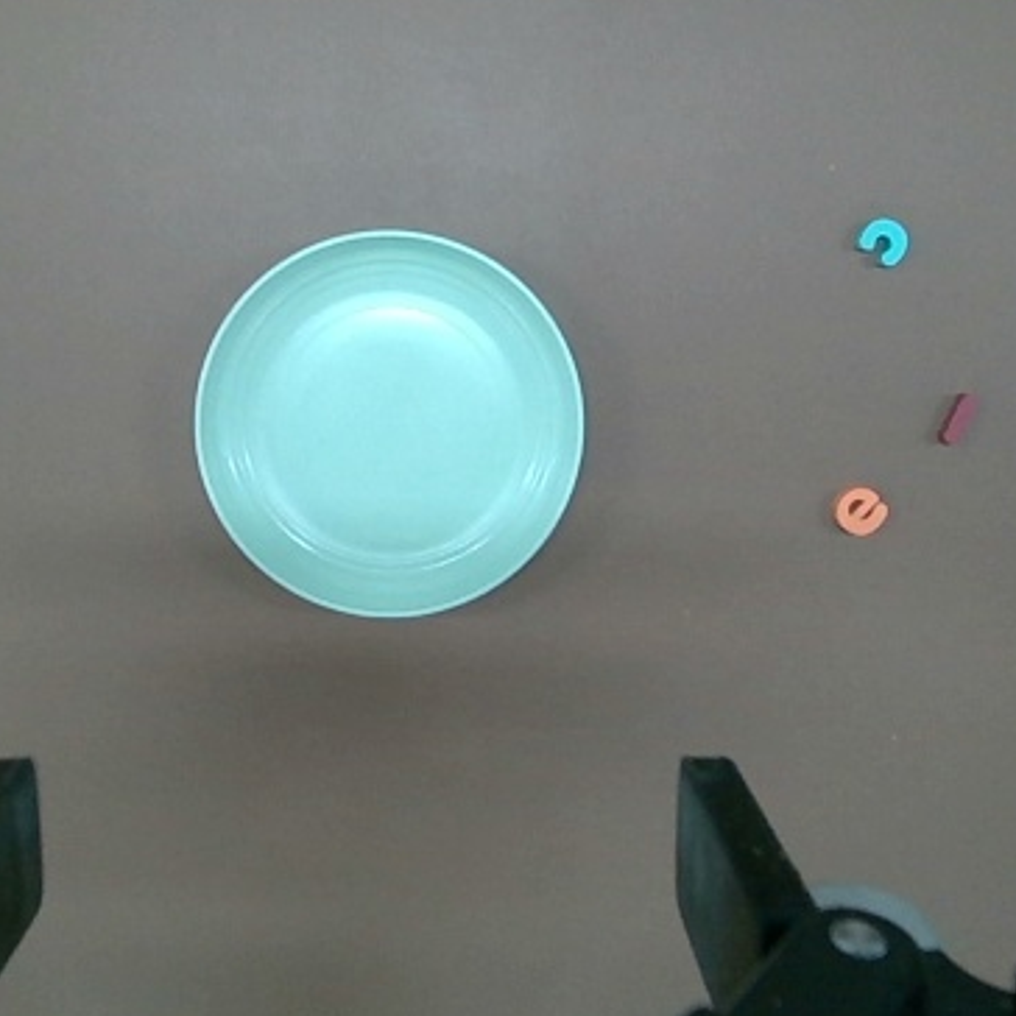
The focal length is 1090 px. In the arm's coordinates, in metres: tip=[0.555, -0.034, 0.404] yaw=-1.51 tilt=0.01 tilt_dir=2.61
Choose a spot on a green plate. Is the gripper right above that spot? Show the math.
Green plate: at (386, 386)
Where the gripper would land: (415, 418)
Error right in the picture ≈ -0.015 m
Error up in the picture ≈ 0.017 m
Picture right, in the arm's axes = (cos(yaw), sin(yaw)) = (cos(-1.51), sin(-1.51)) = (0.061, -0.998)
Picture up, in the arm's axes = (-sin(yaw), cos(yaw)) = (0.998, 0.061)
Move = error right × picture right + error up × picture up = -0.015 × (0.061, -0.998) + 0.017 × (0.998, 0.061) = (0.016, 0.016) m
New position = tip + move = (0.555, -0.034) + (0.016, 0.016) = (0.571, -0.018) m
Length of the move = √(0.016² + 0.016²) = 0.023 m
Lined up (within 0.02 m)? 0.023 ≥ 0.02, so no
